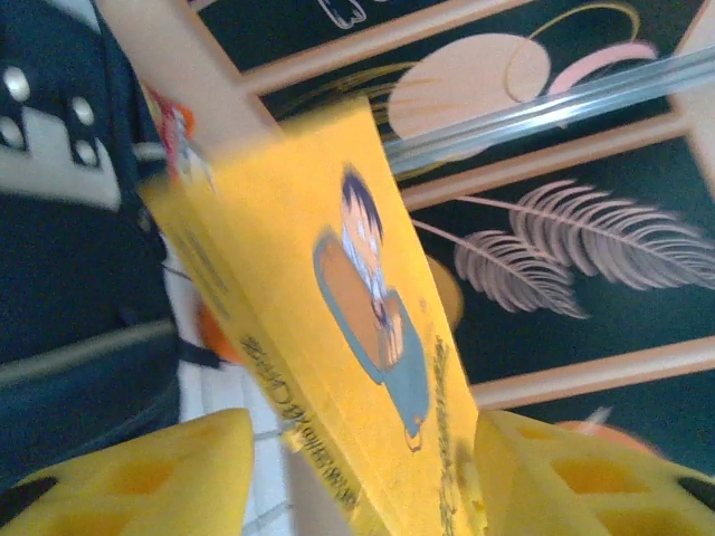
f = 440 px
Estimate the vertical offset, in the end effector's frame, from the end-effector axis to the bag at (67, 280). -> Down by 2.4 inches
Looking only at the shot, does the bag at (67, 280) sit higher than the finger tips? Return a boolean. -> True
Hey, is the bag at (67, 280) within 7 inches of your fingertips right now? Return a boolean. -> False
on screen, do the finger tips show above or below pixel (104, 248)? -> Below
